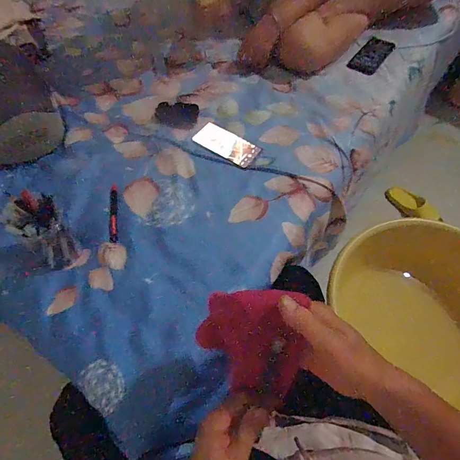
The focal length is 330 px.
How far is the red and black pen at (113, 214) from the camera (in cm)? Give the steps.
Opposite edges: (113, 185), (113, 242)
Real size across the line of sight ≈ 12.0 cm
Size in pixels = 242 - 185 = 57 px
Depth = focal length * real size / size in pixels = 330 * 12.0 / 57 = 69.5 cm
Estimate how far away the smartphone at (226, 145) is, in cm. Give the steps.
Opposite edges: (199, 130), (254, 159)
Real size across the line of sight ≈ 15.0 cm
Size in pixels = sqrt((254 - 199)^2 + (159 - 130)^2) = 62 px
Depth = focal length * real size / size in pixels = 330 * 15.0 / 62 = 79.8 cm
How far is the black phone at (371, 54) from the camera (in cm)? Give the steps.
Opposite edges: (346, 65), (395, 45)
Real size across the line of sight ≈ 15.1 cm
Size in pixels = sqrt((395 - 346)^2 + (65 - 45)^2) = 53 px
Depth = focal length * real size / size in pixels = 330 * 15.1 / 53 = 94.0 cm
